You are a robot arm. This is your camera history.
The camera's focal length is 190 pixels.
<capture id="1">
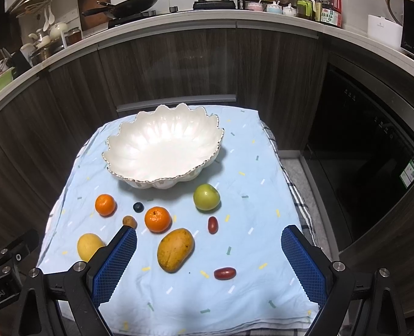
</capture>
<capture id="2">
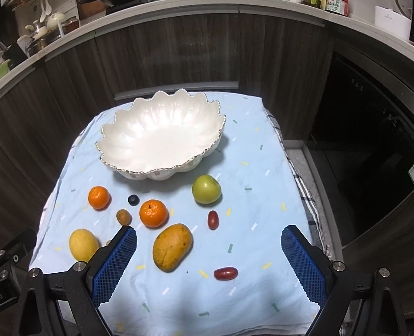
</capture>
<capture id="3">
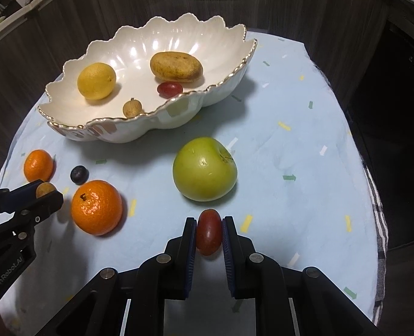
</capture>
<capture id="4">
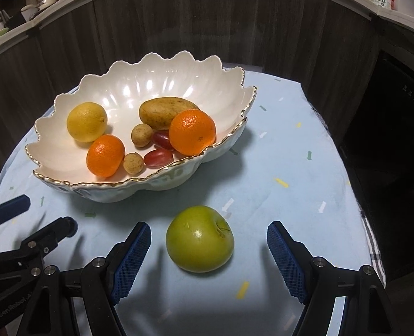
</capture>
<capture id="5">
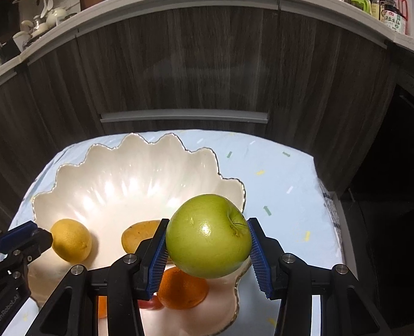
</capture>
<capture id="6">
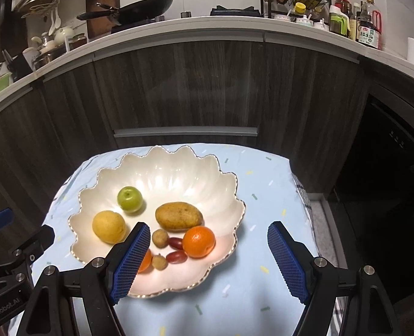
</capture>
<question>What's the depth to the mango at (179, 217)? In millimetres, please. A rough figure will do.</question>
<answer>277 millimeters</answer>
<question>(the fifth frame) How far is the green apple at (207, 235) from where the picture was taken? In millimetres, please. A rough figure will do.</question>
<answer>82 millimeters</answer>
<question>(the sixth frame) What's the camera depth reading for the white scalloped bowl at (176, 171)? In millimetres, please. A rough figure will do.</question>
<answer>362 millimeters</answer>
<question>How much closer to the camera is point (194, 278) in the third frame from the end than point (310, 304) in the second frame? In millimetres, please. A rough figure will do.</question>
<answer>51 millimeters</answer>
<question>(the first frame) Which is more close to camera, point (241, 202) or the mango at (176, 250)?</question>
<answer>the mango at (176, 250)</answer>
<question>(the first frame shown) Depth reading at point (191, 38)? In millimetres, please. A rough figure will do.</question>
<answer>600 millimeters</answer>
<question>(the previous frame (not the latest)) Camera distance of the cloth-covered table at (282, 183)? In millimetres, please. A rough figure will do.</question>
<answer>261 millimeters</answer>
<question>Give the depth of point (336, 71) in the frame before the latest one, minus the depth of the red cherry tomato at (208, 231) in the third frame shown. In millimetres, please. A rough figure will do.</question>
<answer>266 millimeters</answer>
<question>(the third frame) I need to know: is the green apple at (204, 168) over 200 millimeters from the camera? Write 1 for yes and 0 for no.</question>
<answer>0</answer>
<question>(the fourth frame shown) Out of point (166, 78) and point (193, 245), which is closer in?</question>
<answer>point (193, 245)</answer>
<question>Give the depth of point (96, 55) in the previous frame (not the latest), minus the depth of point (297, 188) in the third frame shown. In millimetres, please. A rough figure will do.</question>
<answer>274 millimeters</answer>
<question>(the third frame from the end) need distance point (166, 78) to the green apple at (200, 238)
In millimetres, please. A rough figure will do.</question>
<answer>267 millimeters</answer>
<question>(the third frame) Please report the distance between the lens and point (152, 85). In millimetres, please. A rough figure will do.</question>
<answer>232 millimeters</answer>
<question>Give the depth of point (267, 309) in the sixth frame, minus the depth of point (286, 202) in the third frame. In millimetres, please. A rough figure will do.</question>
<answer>42 millimeters</answer>
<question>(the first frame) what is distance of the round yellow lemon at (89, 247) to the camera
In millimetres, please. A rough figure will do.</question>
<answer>247 millimeters</answer>
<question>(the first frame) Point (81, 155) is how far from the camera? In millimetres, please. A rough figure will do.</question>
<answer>480 millimeters</answer>
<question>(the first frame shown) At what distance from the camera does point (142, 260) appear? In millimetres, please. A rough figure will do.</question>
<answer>279 millimeters</answer>
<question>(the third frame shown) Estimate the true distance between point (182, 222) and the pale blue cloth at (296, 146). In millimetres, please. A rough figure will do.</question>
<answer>130 millimeters</answer>
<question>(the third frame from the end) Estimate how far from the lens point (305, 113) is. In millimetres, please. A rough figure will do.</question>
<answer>257 millimeters</answer>
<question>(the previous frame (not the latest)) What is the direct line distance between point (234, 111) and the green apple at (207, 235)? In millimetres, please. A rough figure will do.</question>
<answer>500 millimeters</answer>
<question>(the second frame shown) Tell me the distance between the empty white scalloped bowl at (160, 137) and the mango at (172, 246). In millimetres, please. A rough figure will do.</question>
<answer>276 millimeters</answer>
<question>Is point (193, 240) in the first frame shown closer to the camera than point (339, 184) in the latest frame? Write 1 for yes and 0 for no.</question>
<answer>1</answer>
